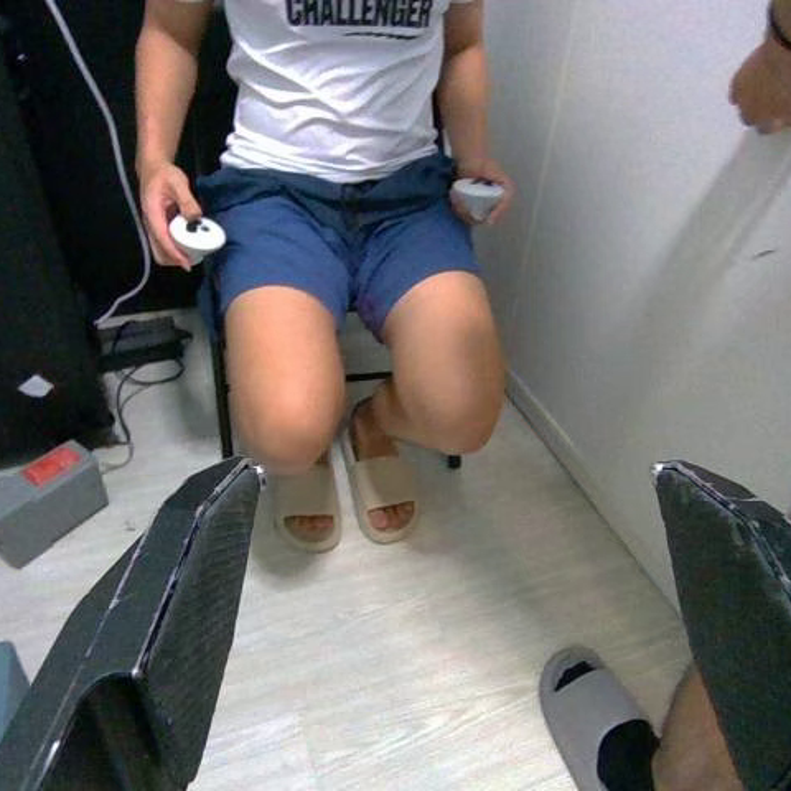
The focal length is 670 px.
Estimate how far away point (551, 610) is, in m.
1.049
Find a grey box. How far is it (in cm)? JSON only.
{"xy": [37, 500], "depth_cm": 98.4}
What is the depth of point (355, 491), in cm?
116.6
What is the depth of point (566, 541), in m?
1.157
